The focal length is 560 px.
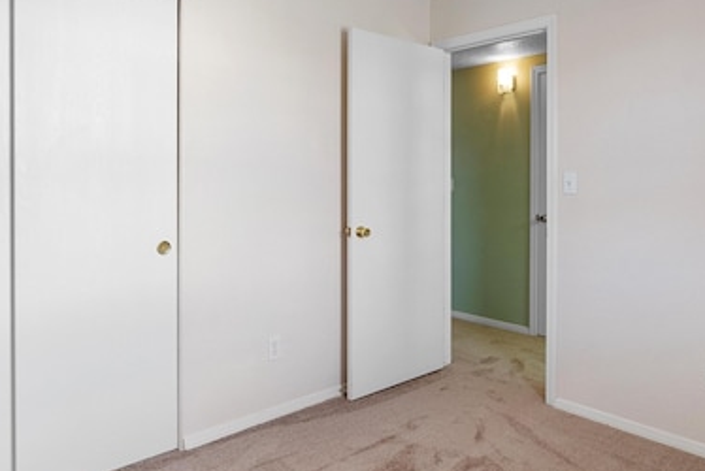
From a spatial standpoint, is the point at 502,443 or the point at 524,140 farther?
the point at 524,140

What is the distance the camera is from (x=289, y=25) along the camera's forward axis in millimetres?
2912

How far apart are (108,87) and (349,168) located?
4.27 ft

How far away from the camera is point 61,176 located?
2292 millimetres

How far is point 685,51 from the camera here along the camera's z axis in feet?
8.02

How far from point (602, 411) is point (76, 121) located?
284 centimetres

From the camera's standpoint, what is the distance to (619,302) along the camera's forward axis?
2.81m

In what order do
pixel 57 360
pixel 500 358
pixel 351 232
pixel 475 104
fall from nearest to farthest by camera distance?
pixel 57 360
pixel 351 232
pixel 500 358
pixel 475 104

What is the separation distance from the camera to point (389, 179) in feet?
10.9

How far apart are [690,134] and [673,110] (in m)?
0.14

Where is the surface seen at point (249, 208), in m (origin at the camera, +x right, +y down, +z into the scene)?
(-0.51, -0.15, 2.86)

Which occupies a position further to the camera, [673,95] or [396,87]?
[396,87]

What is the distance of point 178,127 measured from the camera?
102 inches

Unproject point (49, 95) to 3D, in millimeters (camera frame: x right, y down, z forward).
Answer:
(-1188, -562, 2233)

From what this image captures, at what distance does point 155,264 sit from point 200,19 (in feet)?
3.78

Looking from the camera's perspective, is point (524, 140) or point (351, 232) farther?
point (524, 140)

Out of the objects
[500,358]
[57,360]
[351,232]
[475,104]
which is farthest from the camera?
[475,104]

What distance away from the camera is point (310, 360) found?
3.21 m

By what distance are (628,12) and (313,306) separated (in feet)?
7.41

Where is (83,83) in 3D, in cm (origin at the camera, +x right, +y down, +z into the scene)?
(-110, -63, 231)

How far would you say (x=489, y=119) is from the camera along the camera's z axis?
4.77m

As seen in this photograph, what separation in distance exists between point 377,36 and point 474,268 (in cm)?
254

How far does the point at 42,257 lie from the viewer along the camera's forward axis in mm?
2281
